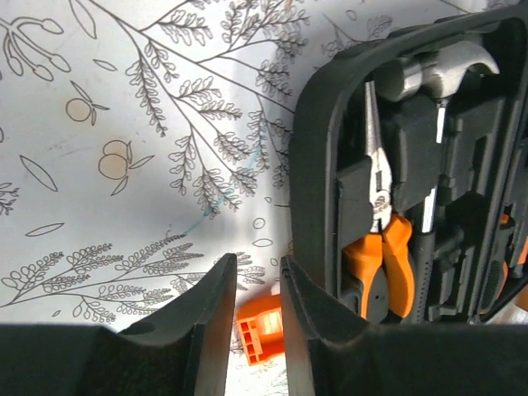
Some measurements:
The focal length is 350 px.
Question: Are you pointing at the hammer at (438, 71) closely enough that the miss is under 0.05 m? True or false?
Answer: false

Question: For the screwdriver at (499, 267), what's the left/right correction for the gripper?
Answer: 0.188 m right

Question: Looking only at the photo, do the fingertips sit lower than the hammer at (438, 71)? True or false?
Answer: true

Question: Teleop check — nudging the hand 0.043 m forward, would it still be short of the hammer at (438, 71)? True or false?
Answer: true

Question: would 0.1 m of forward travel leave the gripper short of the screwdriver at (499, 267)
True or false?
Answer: false

